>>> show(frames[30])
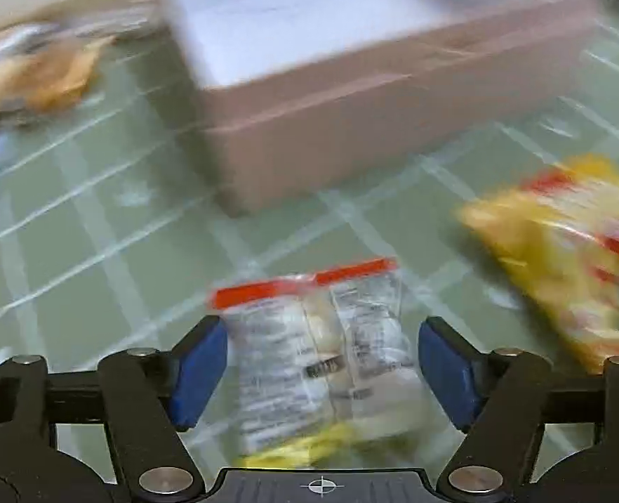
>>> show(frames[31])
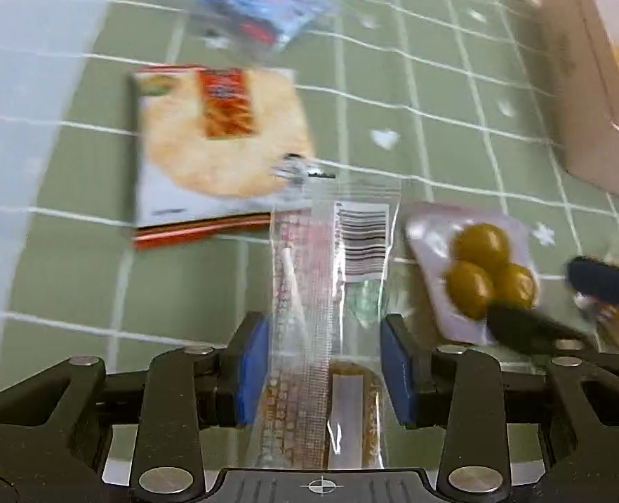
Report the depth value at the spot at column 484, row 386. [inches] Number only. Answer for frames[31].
3.5
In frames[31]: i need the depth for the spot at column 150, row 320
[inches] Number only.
8.0
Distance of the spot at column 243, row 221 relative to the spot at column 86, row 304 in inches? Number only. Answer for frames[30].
3.1
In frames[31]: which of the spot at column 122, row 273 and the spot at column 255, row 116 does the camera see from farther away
spot at column 255, row 116
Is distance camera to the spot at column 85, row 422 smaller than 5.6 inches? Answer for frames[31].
Yes.
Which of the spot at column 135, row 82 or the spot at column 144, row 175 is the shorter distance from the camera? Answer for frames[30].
spot at column 144, row 175
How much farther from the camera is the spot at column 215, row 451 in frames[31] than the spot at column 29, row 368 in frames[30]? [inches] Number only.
3.9
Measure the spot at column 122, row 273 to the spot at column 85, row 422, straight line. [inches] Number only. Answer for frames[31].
5.5
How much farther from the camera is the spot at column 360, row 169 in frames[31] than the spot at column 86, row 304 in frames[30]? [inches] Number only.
2.1
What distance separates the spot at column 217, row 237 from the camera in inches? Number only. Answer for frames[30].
8.9
